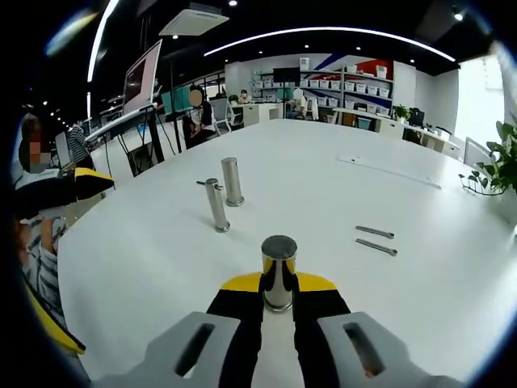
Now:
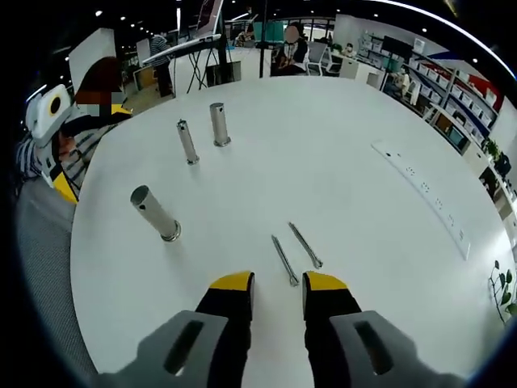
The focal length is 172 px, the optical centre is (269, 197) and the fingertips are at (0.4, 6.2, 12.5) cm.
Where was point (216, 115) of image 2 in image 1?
[231, 171]
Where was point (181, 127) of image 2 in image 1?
[214, 186]
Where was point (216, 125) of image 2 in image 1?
[231, 182]
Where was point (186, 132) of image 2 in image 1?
[217, 193]
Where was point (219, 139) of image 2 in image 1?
[234, 198]
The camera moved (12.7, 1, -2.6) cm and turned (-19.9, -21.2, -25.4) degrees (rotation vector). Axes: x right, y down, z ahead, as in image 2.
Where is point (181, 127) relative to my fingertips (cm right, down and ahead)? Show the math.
Same point in image 1: (214, 186)
Lens distortion: too large to triangulate
Estimated depth ~ 17.1 cm
Right of the camera ~ -10.4 cm
Down from the camera ~ -8.3 cm
From the fingertips = (right, down, depth) - fingertips = (-10.4, -8.3, 17.1) - (0.4, 6.2, 12.5) = (-10.8, -14.5, 4.6) cm
Between the fingers? no
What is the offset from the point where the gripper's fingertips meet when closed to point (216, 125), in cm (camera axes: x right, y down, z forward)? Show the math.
Same point in image 1: (231, 182)
Lens distortion: small
Corrected for the turn = (231, 182) rotated by (19.9, 21.2, 25.4) degrees = (319, 117)
Disparity in x = 319 - 216 = 103 px
Pixels from centre = 319 - 269 = 50 px
Depth = (focal length * move right - pixels from centre * move ahead) / disparity = (172 * 12.7 - 50 * (-2.6)) / 103 = (2184.4 - (-130)) / 103 = 2314.4 / 103 = 22.5 cm
Right of the camera ~ -7.5 cm
Down from the camera ~ -10.4 cm
From the fingertips = (right, down, depth) - fingertips = (-7.5, -10.4, 22.5) - (0.4, 6.2, 12.5) = (-7.9, -16.6, 10.0) cm
Between the fingers? no
